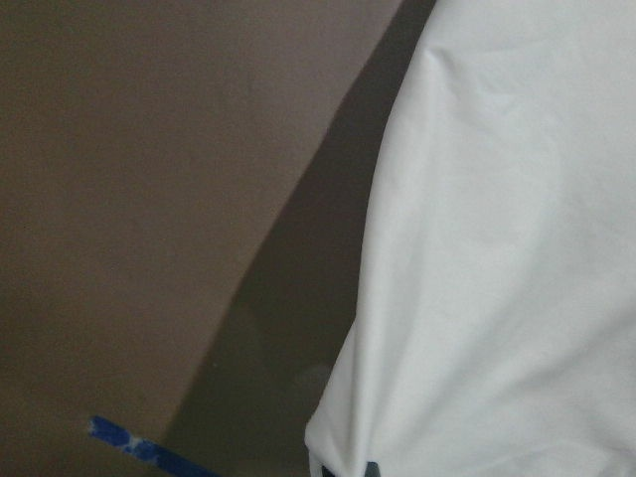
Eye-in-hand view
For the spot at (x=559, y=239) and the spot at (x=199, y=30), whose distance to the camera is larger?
spot at (x=559, y=239)
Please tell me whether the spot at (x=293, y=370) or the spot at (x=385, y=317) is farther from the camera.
spot at (x=293, y=370)
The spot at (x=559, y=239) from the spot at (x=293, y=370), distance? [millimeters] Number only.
151
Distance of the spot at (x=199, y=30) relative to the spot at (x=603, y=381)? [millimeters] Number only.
263
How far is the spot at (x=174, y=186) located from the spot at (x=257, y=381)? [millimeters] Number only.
100
